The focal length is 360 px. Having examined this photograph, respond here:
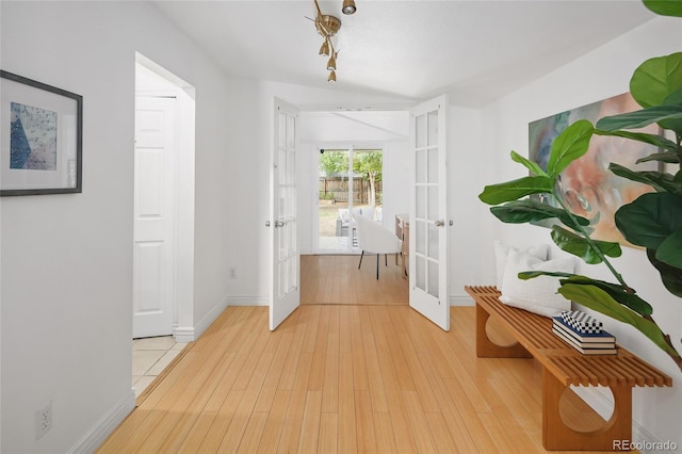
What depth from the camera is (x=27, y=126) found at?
1.37m

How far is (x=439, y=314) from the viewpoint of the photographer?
130 inches

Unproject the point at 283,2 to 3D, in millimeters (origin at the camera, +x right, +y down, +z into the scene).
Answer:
(-343, -1351, 2168)

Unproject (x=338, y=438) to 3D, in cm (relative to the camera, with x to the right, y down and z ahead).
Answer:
(-1, 107, 182)

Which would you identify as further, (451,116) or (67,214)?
(451,116)

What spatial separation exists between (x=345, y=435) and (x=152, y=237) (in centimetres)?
226

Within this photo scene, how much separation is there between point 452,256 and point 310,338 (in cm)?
181

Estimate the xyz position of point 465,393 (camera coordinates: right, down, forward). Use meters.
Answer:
(0.77, 1.03, 2.22)

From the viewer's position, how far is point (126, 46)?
6.59 feet

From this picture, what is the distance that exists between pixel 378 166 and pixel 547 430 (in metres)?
5.86

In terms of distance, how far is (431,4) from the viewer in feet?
6.56

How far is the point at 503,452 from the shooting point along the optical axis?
5.63 feet

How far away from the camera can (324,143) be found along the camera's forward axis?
23.1 feet

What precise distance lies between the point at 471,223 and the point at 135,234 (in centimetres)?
324

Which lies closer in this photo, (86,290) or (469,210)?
(86,290)

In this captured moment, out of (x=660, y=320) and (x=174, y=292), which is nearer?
(x=660, y=320)

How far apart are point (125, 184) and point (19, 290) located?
815 millimetres

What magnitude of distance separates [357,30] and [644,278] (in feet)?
7.16

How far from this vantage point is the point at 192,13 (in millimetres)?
2398

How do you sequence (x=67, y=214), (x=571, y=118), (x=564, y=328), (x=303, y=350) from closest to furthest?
(x=67, y=214), (x=564, y=328), (x=571, y=118), (x=303, y=350)

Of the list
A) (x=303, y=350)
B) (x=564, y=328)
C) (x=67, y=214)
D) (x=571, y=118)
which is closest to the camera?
(x=67, y=214)

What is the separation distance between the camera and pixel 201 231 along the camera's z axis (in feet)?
10.5

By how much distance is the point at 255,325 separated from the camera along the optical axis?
11.0 feet
